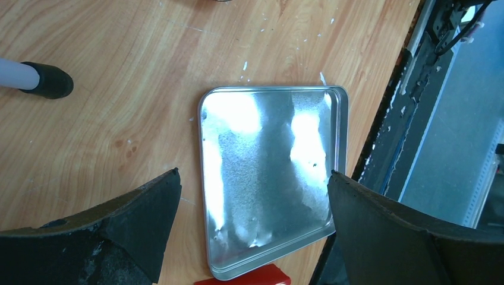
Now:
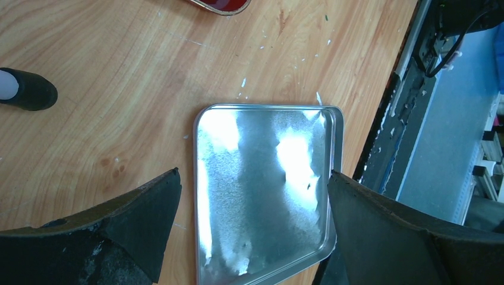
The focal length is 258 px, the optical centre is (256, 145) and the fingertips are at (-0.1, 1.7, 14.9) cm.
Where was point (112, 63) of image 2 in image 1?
[120, 53]
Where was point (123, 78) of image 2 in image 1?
[131, 66]
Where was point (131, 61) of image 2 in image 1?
[136, 50]
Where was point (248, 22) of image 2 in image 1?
[247, 5]
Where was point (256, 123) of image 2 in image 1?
[259, 105]
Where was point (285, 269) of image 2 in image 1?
[292, 243]
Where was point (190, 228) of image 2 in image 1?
[199, 204]
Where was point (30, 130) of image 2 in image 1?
[53, 116]
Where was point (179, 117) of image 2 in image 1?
[184, 100]
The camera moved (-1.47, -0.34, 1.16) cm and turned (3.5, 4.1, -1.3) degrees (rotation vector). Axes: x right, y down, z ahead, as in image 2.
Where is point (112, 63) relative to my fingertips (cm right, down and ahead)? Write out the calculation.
Same point in image 1: (120, 53)
Lens distortion: small, but the point shifts too little to triangulate reliably
Depth by eye ≈ 16.6 cm
Right of the camera = (x - centre x) × depth / focal length = (112 - 256) × 16.6 / 258 = -9.3 cm
Down from the camera = (y - centre y) × depth / focal length = (63 - 145) × 16.6 / 258 = -5.3 cm
Offset = (right, down, depth) - fingertips = (-9.3, -5.3, 16.6) - (-0.1, 1.7, 14.9) = (-9.2, -7.0, 1.7) cm
Would the fingertips close on that exact spot? no
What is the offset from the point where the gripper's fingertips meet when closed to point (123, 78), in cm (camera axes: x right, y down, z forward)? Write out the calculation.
Same point in image 1: (131, 66)
Lens distortion: small
Corrected for the turn = (131, 66) rotated by (-3.5, -4.1, 1.3) degrees = (111, 77)
Disparity in x = 111 - 123 = -12 px
Pixels from centre = 111 - 256 = -145 px
Depth = (focal length × move right - pixels from centre × move ahead) / disparity = (258 × (-1.47) - (-145) × 1.16) / (-12) = (-379.26 - (-168.2)) / (-12) = -211.06 / (-12) = 17.6 cm
Right of the camera = (x - centre x) × depth / focal length = (123 - 256) × 17.6 / 258 = -9.1 cm
Down from the camera = (y - centre y) × depth / focal length = (78 - 145) × 17.6 / 258 = -4.6 cm
Offset = (right, down, depth) - fingertips = (-9.1, -4.6, 17.6) - (-0.1, 1.7, 14.9) = (-9.0, -6.3, 2.7) cm
Would the fingertips close on that exact spot? no
